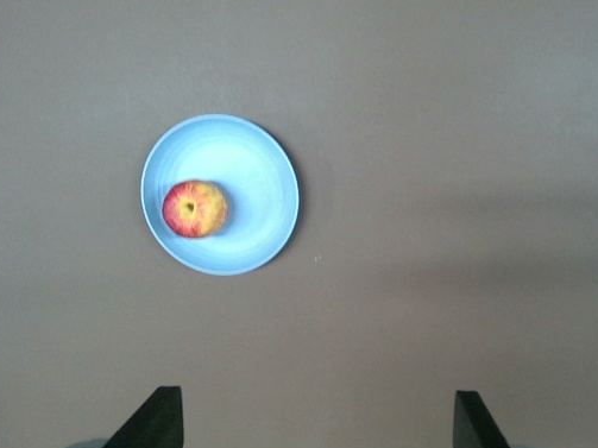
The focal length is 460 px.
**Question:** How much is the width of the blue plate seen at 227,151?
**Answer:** 198 millimetres

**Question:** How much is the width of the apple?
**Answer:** 75 millimetres

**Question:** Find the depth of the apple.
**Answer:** 539 millimetres

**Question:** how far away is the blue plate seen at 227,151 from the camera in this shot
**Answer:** 580 millimetres

